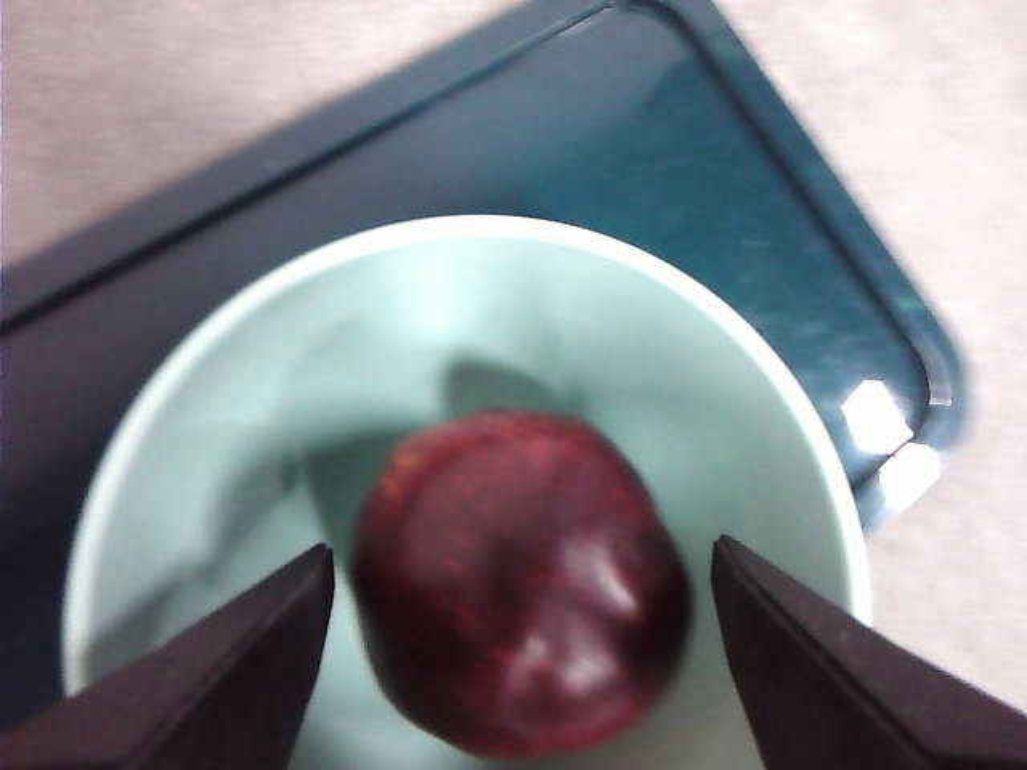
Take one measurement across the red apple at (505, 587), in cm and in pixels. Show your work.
Physical span ≈ 5.2 cm
Edge pixels: (364, 632), (670, 535)
Span in the image = √((670 − 364)² + (632 − 535)²) = 321 px
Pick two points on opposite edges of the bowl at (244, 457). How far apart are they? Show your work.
Physical span ≈ 12.0 cm
Edge pixels: (89, 493), (849, 493)
Span in the image = 849 − 89 = 760 px
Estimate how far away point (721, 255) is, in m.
0.196
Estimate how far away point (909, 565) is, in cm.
19.8
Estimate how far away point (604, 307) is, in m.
0.146
